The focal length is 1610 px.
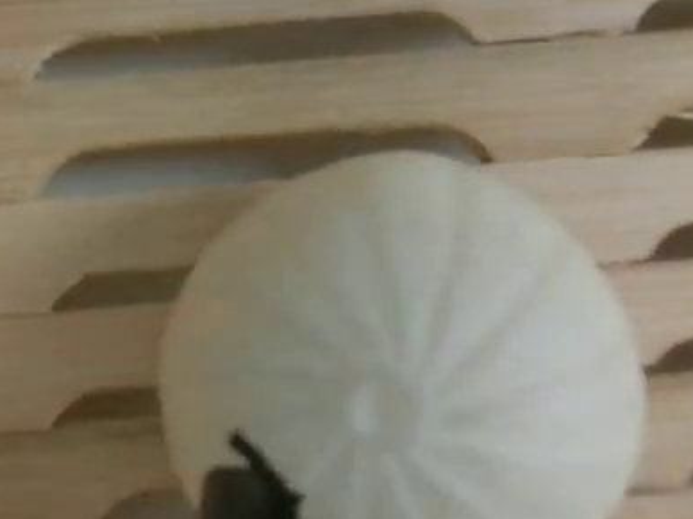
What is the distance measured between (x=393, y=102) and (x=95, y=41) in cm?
3.6

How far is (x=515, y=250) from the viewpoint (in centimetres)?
16.8

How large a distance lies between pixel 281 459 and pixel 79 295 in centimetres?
3.6

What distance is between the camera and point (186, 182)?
0.625ft

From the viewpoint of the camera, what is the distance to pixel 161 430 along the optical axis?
0.620 feet

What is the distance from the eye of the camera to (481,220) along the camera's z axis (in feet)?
0.55

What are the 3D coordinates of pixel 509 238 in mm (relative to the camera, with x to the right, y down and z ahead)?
(16, -2, 168)

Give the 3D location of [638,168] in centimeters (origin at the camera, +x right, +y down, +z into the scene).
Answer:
(3.5, -1.1, 20.1)

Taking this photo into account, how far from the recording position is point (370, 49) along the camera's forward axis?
19.5 cm

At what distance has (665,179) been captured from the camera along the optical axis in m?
0.20

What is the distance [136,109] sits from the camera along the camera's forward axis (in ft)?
0.62

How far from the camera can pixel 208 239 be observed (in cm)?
19.0

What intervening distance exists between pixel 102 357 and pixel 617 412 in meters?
0.06

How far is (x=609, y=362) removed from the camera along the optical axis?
171 mm

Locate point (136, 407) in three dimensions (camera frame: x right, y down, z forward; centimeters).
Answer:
(-2.5, 1.8, 19.0)
